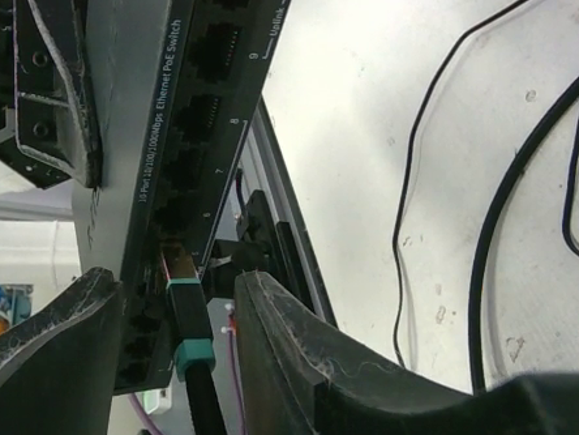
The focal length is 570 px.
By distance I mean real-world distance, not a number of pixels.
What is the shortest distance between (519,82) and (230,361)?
44.4 centimetres

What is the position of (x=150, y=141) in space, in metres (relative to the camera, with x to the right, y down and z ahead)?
(-0.031, -0.017, 0.124)

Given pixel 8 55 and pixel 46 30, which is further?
pixel 8 55

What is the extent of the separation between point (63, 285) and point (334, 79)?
328 millimetres

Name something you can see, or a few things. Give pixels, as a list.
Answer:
- teal band [196,353]

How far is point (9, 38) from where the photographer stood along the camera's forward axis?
0.282 meters

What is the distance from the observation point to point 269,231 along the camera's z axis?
612mm

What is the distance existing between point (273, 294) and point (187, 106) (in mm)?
44

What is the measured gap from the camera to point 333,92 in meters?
0.553

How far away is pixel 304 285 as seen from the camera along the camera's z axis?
1.786 ft

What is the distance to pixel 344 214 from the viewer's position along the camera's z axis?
1.668ft

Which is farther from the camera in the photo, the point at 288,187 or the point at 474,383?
the point at 288,187

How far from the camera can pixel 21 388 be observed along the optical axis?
6.8 cm

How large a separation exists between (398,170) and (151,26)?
35.5 centimetres

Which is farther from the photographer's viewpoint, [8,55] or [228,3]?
[8,55]

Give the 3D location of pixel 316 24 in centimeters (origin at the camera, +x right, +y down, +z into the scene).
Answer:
(2.6, -20.1, 60.0)

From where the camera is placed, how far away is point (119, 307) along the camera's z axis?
0.453 ft

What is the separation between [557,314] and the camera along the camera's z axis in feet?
1.050
